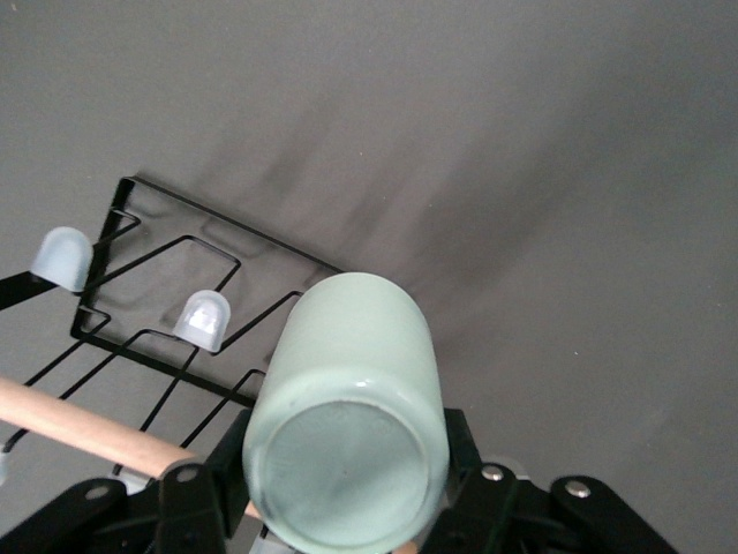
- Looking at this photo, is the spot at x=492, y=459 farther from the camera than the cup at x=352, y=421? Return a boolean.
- True
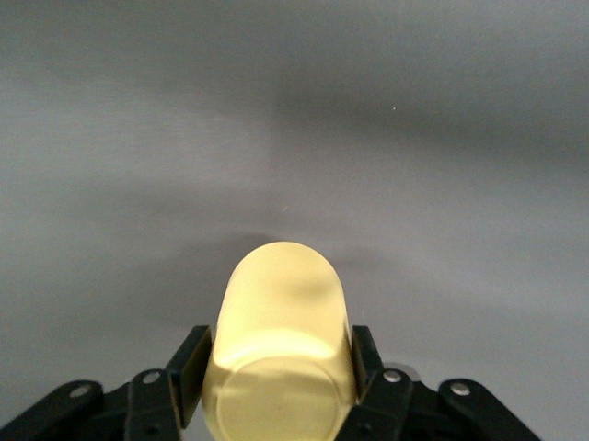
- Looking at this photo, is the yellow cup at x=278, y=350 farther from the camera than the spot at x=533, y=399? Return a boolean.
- False
